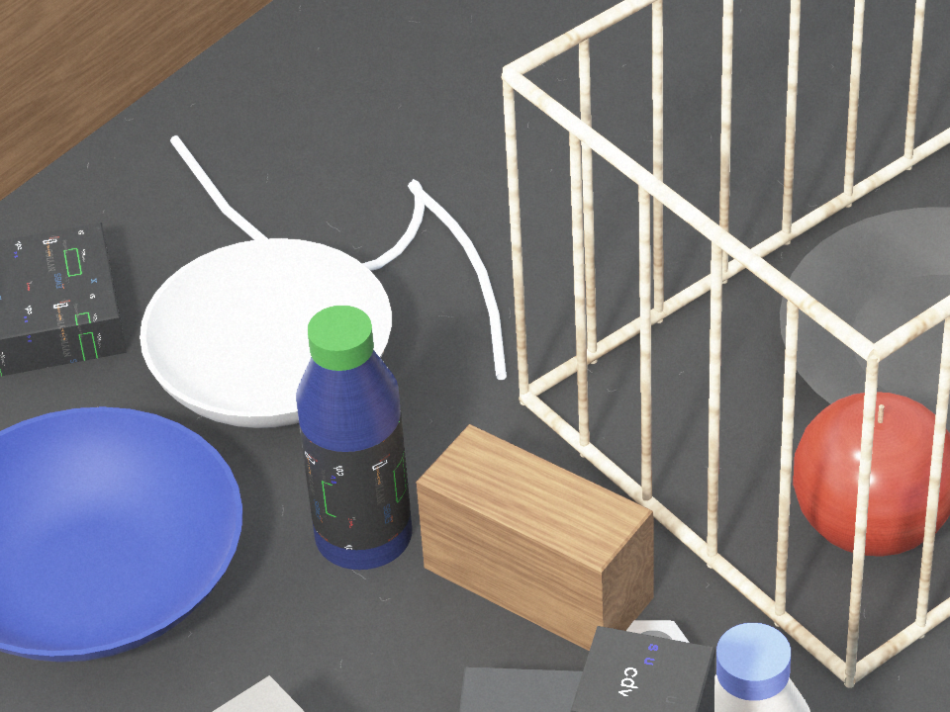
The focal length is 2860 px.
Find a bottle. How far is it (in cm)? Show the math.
Position in the image: (352, 443)
Edge pixels: (302, 442), (402, 431)
Apparent span = sqrt((402 - 302)^2 + (442 - 431)^2) = 101 px
Actual span ≈ 4.7 cm
Distance = focal length * actual span / apparent span = 2860 * 4.7 / 101 = 133.1 cm
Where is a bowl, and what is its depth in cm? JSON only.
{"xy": [251, 325], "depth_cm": 151.5}
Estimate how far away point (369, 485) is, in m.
1.356
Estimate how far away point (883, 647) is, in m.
1.338
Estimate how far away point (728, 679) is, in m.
1.154
